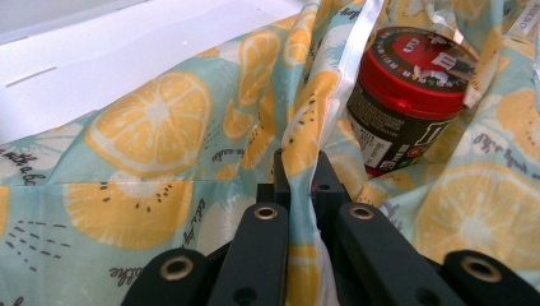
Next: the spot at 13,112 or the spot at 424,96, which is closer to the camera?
It looks like the spot at 424,96 is nearer.

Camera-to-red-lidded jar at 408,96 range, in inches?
The red-lidded jar at 408,96 sits about 6 inches away.

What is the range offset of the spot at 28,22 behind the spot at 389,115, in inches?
The spot at 28,22 is 3 inches farther back.

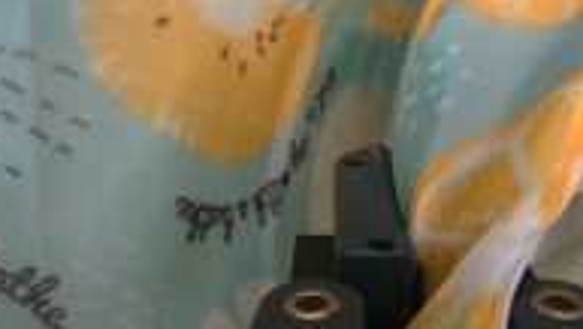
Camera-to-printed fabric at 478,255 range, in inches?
The printed fabric at 478,255 sits about 3 inches away.

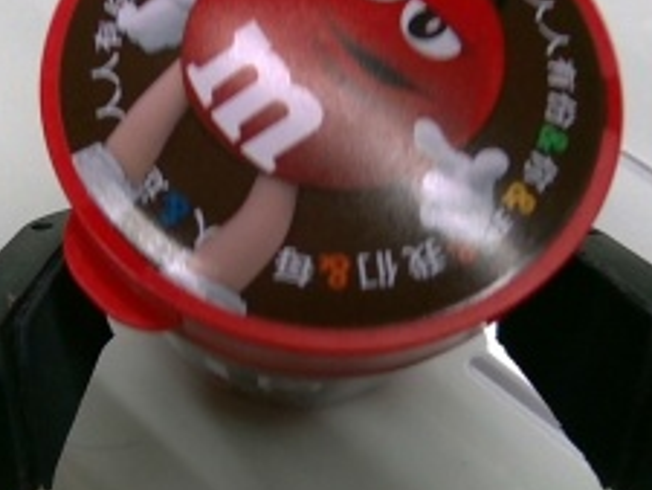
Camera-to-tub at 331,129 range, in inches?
The tub at 331,129 sits about 3 inches away.

